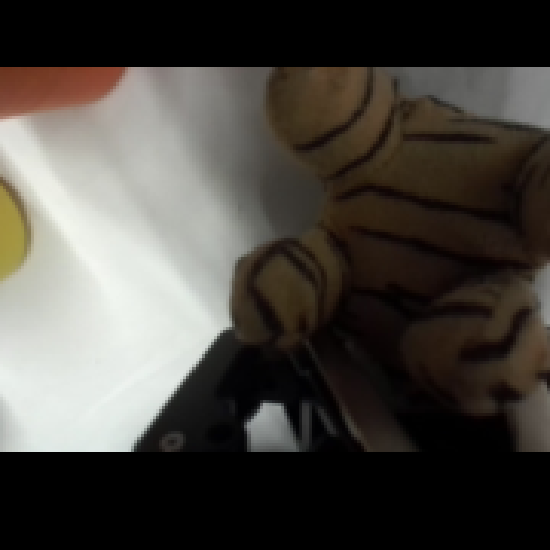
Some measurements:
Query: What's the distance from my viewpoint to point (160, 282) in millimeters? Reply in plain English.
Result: Around 170 millimeters.
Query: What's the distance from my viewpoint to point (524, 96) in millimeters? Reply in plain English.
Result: Around 121 millimeters.
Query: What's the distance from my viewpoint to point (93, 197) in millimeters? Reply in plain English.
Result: Around 160 millimeters.
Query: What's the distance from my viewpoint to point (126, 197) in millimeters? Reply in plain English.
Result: Around 157 millimeters.
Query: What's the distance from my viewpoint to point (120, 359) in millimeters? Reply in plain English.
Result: Around 189 millimeters.
